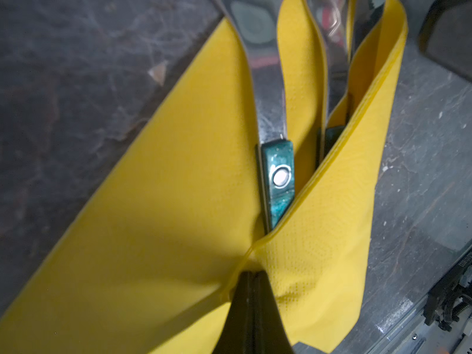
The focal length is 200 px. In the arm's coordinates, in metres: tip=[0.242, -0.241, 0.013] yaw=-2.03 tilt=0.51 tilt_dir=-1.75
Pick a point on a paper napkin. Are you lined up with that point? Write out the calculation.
Paper napkin: pixel (165, 214)
Where the gripper would land: (251, 285)
Offset right in the image ≈ -0.033 m
Offset up in the image ≈ 0.044 m
Image right, in the arm's axes = (cos(yaw), sin(yaw)) = (cos(-2.03), sin(-2.03)) = (-0.443, -0.896)
Image up, in the arm's axes = (-sin(yaw), cos(yaw)) = (0.896, -0.443)
Move = offset right × image right + offset up × image up = -0.033 × (-0.443, -0.896) + 0.044 × (0.896, -0.443) = (0.054, 0.010) m
Target = tip + move = (0.242, -0.241) + (0.054, 0.010) = (0.296, -0.231) m
Length of the move = √(0.054² + 0.010²) = 0.055 m
Lined up (within 0.02 m)? 0.055 ≥ 0.02, so no
